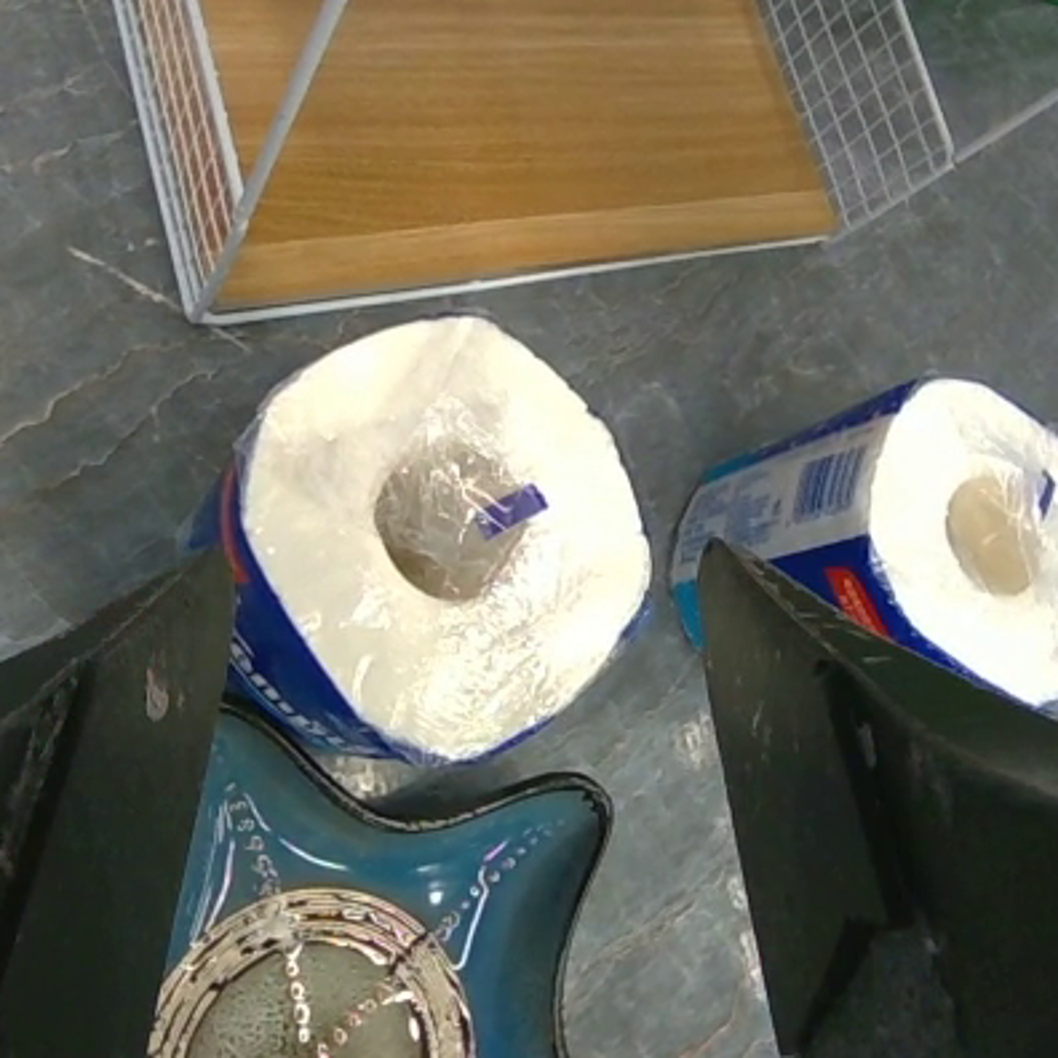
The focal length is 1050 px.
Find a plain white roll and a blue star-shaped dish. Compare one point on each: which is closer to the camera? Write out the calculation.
Plain white roll: at (402, 431), depth ≈ 25.7 cm
Blue star-shaped dish: at (479, 888), depth ≈ 33.2 cm
Comparison: 25.7 < 33.2
Closer to the camera: plain white roll
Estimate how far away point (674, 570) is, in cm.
40.9
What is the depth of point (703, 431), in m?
0.435
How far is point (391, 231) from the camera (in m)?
0.386
